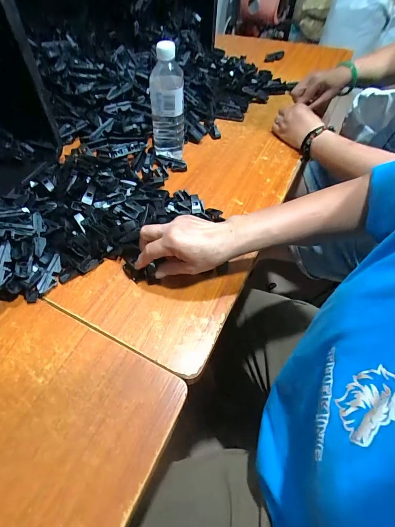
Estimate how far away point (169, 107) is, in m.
0.560
